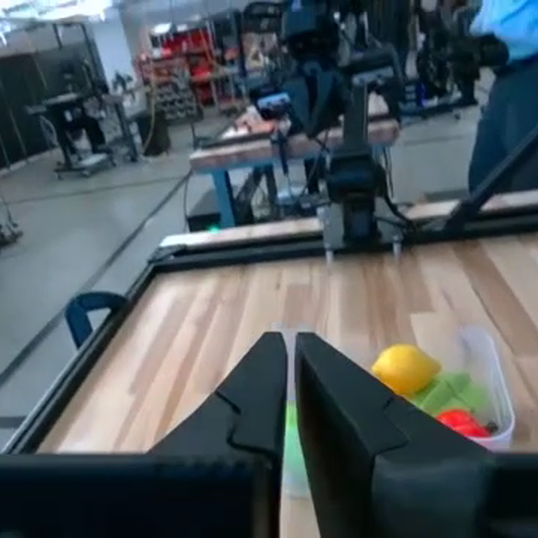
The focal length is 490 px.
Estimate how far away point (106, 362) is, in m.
0.64
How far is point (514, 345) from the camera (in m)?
0.52
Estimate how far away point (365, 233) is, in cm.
79.2
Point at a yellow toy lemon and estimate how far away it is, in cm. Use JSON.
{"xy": [407, 368], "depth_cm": 41.9}
